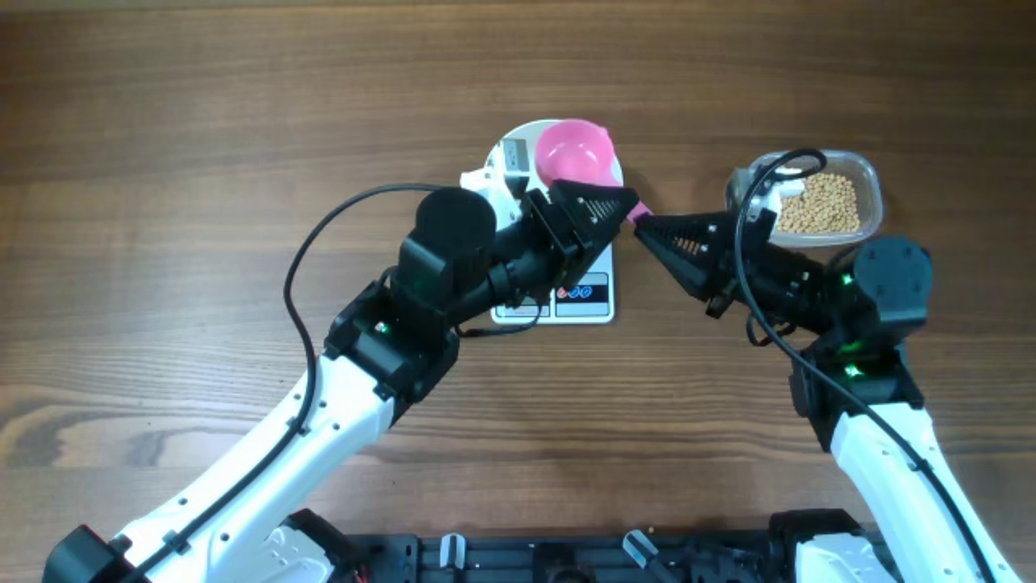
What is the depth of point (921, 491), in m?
0.500
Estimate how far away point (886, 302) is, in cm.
52.8
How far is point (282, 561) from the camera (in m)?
0.615
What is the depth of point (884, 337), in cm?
55.7
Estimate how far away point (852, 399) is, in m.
0.564
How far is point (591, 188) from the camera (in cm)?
61.4
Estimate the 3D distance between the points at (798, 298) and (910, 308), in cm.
9.5
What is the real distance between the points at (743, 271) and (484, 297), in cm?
20.6
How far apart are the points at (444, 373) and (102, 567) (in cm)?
25.1
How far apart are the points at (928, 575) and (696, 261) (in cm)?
27.7
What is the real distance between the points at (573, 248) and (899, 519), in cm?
29.5
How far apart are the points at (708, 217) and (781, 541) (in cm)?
31.9
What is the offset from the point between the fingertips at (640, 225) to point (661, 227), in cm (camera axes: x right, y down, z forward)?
1.7, 0.2, -0.6
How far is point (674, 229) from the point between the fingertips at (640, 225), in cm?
3.0
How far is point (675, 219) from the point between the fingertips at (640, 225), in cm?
3.1
